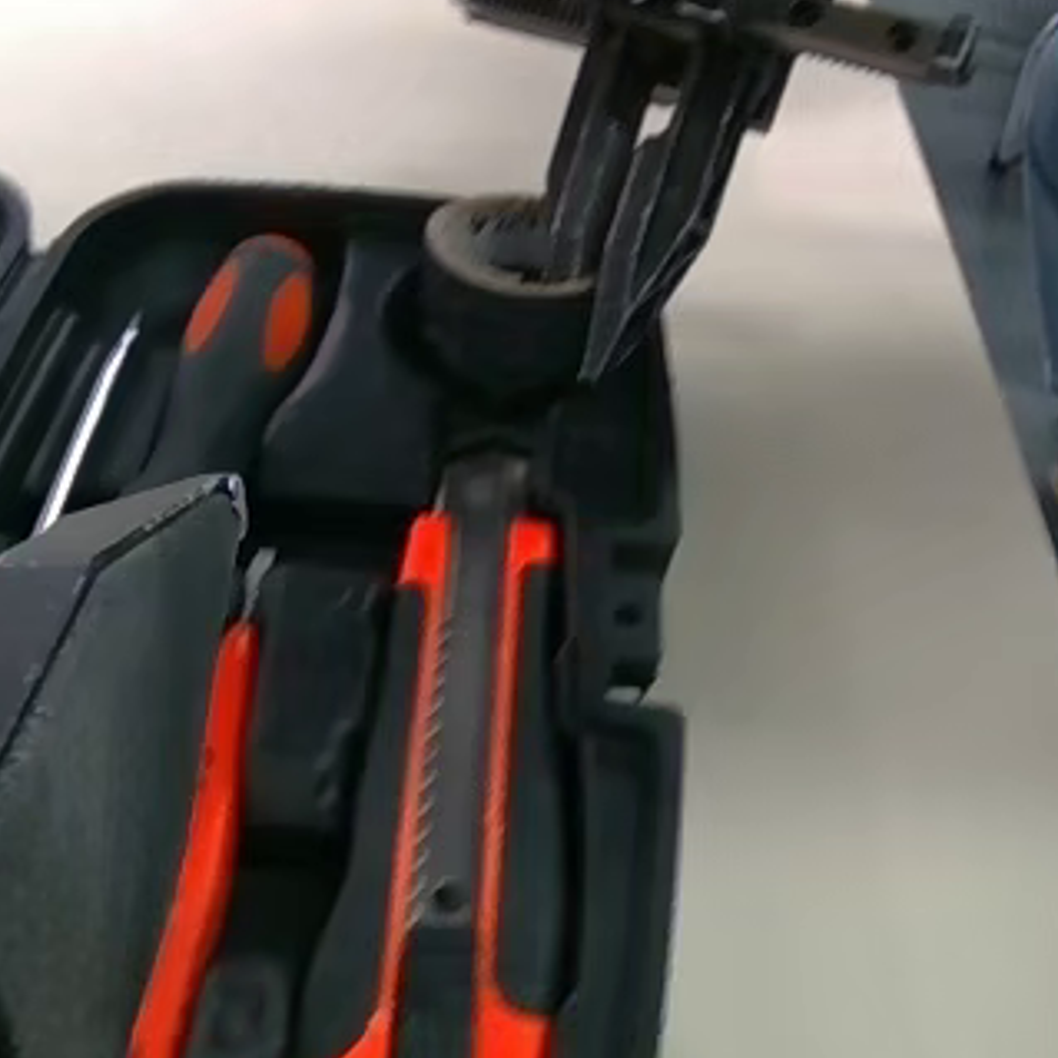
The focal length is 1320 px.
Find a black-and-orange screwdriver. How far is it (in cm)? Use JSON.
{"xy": [432, 980], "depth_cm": 19.7}
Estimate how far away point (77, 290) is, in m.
0.296
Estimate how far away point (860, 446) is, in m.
0.303
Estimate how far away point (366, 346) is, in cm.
28.7
